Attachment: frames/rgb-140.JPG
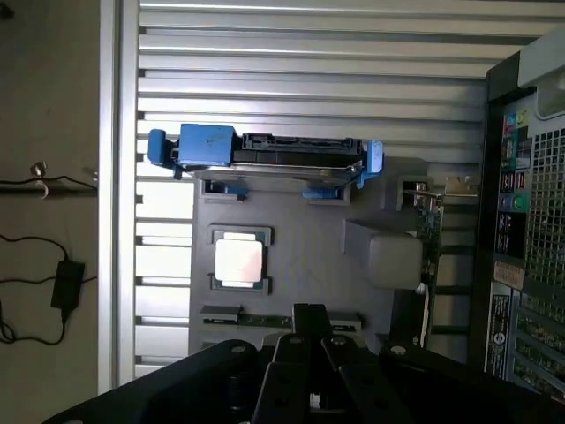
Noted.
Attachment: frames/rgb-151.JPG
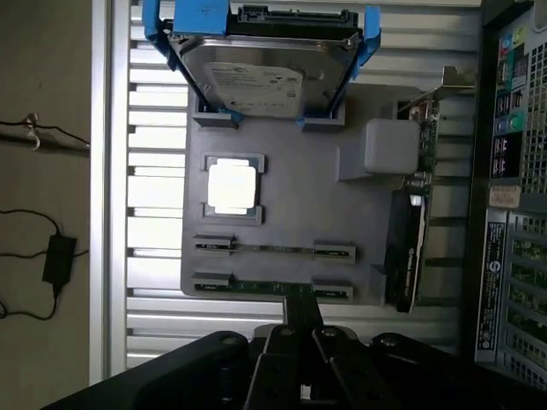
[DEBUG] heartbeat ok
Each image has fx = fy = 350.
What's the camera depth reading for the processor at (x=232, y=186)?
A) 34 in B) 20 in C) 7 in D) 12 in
D)

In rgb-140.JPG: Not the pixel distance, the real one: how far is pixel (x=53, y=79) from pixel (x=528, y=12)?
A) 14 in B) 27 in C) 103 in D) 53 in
D)

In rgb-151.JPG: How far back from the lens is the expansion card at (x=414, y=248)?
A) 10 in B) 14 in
A)

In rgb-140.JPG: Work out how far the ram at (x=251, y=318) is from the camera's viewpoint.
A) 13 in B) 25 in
A)

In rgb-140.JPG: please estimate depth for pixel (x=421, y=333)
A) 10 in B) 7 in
A)

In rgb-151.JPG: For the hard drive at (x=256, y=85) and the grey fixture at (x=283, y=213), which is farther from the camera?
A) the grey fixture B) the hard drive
A)

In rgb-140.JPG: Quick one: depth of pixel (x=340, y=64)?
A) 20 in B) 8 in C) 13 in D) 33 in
C)

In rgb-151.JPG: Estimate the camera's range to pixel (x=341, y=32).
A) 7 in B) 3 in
A)

